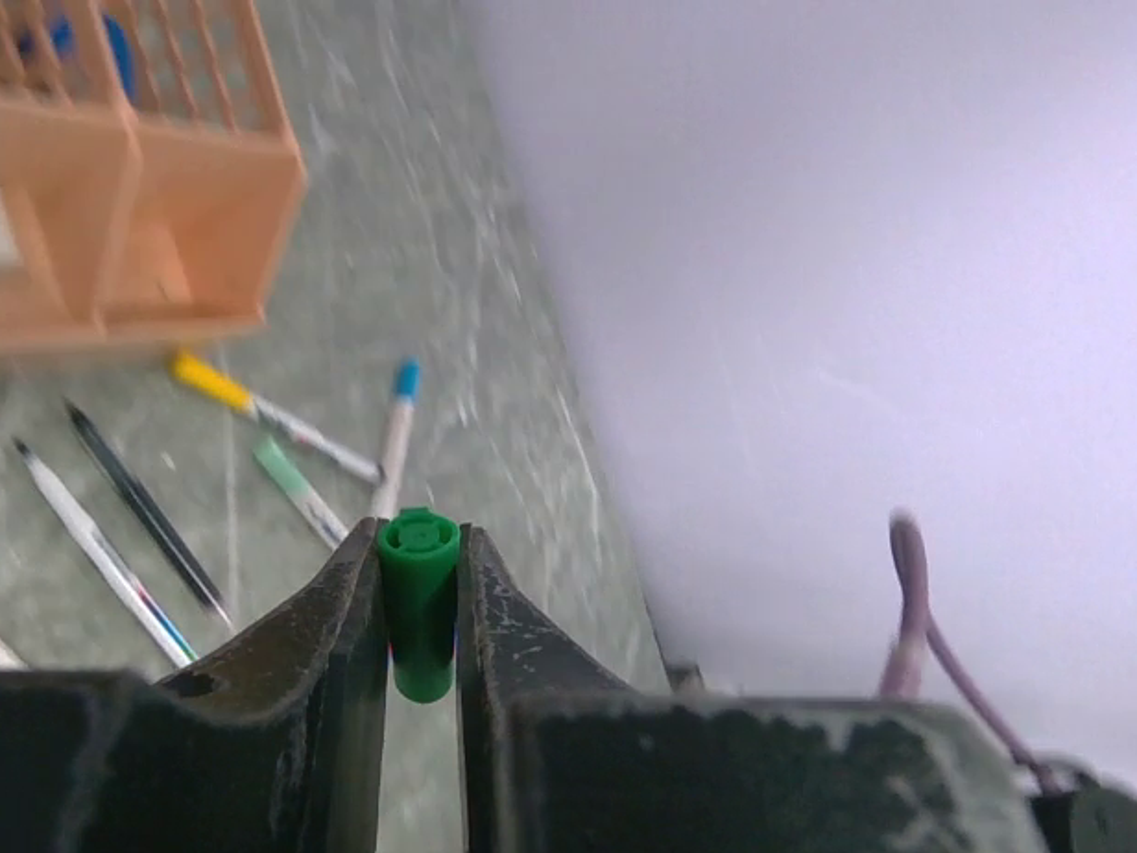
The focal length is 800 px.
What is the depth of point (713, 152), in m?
0.672
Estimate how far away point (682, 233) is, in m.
0.700
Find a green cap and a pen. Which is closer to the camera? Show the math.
Green cap: pixel (416, 540), depth ≈ 12.2 cm
Pen: pixel (80, 525), depth ≈ 30.5 cm
Depths: 12.2 < 30.5
Closer: green cap
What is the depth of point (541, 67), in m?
0.732
